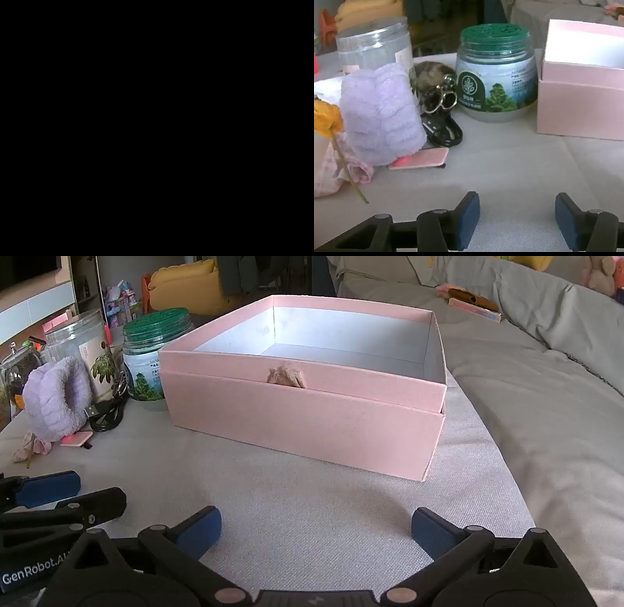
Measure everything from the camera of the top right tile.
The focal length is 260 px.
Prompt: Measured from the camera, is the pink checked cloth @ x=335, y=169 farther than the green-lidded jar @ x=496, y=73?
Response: no

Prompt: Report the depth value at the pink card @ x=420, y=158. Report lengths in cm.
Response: 20.5 centimeters

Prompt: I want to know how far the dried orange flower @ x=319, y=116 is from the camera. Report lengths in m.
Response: 0.221 meters

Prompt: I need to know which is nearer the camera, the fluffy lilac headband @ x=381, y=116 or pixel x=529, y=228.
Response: pixel x=529, y=228

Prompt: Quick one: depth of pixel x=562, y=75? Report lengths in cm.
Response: 19.8 centimeters

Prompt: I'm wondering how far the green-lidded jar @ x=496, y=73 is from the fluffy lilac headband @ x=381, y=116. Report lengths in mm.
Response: 103 millimeters

